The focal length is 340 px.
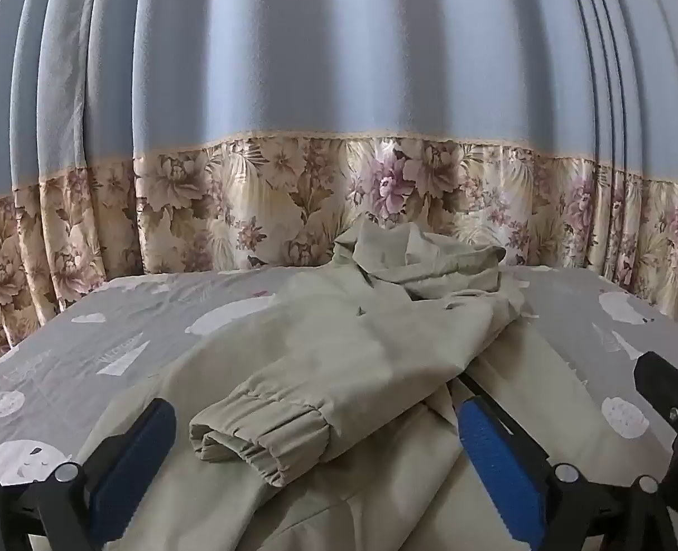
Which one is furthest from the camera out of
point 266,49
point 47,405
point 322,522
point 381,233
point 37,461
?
point 266,49

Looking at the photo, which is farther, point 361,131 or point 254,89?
point 361,131

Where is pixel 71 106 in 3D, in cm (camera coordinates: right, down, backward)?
(-54.0, -37.0, -49.1)

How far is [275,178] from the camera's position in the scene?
1.981ft

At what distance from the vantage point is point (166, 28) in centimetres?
50.3

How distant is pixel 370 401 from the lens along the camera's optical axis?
0.514 feet

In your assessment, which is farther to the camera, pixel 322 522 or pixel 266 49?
pixel 266 49

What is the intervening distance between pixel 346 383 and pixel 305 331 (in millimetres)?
136

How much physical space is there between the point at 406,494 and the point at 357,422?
47 millimetres

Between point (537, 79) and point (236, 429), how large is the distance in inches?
32.21

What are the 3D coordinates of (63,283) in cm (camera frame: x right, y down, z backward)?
(-61.1, 0.3, -58.8)

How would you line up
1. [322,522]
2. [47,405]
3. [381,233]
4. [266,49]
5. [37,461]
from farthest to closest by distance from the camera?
[266,49], [381,233], [47,405], [37,461], [322,522]

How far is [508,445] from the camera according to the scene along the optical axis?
74 mm

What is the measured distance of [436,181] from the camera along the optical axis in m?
0.680

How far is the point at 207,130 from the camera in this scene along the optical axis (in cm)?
62.9

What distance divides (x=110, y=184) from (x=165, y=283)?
0.274 metres

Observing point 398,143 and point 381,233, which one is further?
point 398,143

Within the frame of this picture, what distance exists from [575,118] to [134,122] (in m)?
0.918

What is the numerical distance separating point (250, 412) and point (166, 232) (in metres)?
0.603

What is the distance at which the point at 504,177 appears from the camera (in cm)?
62.3

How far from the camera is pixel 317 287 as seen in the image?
0.406 metres

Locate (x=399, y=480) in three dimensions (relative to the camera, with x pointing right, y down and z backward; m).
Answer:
(0.033, 0.103, -0.151)

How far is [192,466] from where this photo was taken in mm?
161
